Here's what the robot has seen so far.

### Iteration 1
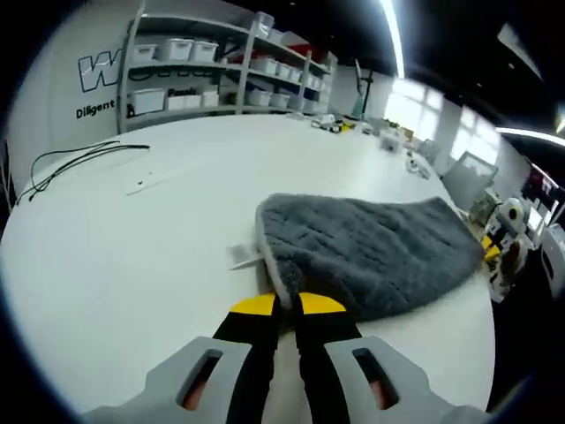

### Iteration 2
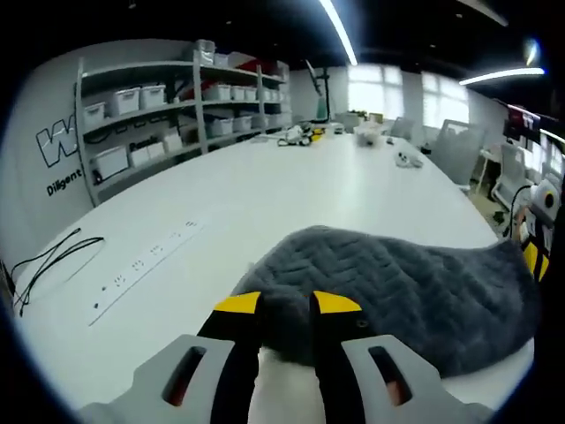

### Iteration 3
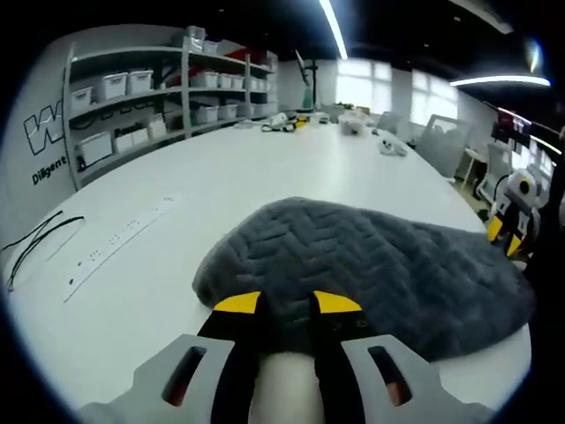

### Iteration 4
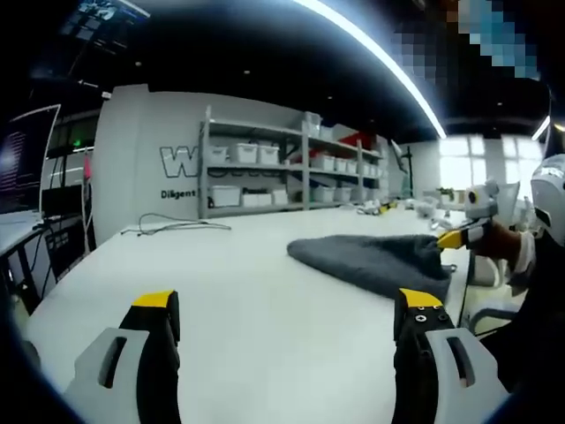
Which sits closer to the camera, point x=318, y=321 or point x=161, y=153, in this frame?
point x=318, y=321
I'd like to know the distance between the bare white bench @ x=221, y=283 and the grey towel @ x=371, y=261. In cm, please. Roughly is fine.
28
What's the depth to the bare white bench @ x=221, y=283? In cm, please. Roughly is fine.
31
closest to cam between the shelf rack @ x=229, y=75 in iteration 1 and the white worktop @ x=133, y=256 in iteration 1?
white worktop
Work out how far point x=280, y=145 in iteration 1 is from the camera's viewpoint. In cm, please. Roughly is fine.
52
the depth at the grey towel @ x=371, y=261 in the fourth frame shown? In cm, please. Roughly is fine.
32
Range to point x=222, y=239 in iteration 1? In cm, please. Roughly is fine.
19
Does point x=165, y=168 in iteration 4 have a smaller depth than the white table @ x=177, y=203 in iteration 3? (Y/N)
N
